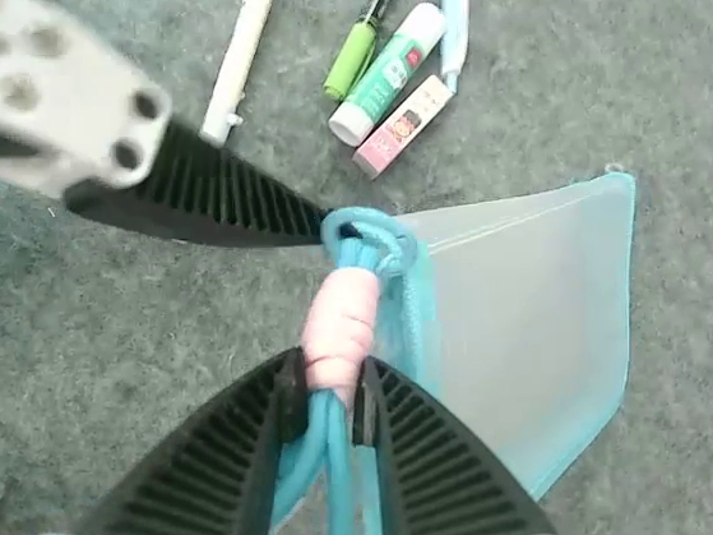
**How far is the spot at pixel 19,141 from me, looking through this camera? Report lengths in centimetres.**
10.3

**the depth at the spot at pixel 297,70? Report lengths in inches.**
11.9

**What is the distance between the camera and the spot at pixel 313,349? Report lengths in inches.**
5.4

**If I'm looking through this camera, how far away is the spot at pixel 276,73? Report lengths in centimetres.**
30.0

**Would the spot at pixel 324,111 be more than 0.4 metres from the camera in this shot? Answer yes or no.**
No

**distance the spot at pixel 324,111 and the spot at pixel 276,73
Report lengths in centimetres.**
3.1

